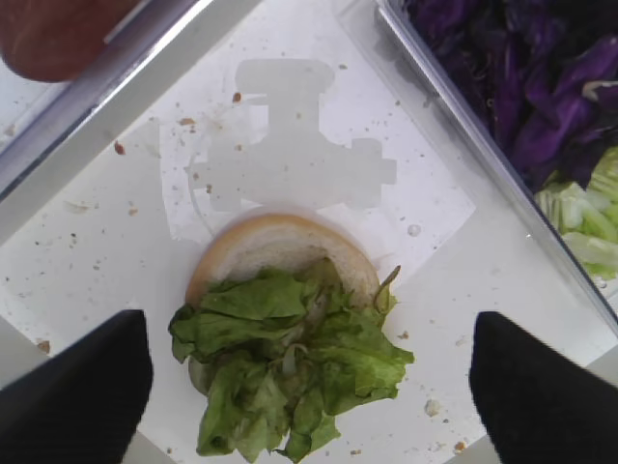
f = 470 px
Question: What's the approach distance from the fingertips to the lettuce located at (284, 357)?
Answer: About 5.9cm, forward only.

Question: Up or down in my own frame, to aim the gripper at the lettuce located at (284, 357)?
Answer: Go down.

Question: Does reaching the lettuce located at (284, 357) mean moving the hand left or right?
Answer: I'm going with left.

